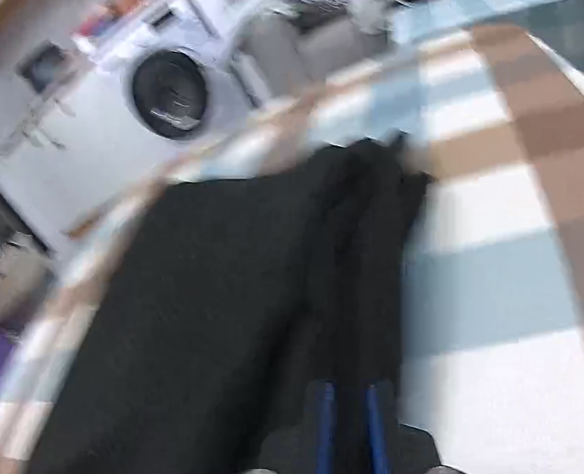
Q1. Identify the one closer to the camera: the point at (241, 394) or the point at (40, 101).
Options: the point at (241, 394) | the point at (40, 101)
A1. the point at (241, 394)

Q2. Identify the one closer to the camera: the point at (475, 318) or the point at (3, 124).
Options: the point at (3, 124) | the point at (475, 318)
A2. the point at (475, 318)

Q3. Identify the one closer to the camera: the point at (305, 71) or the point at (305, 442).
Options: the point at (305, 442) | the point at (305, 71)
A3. the point at (305, 442)

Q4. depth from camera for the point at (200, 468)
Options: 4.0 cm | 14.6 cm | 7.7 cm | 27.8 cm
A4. 14.6 cm

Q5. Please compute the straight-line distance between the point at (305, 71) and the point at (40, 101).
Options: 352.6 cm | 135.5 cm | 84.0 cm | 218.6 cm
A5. 218.6 cm

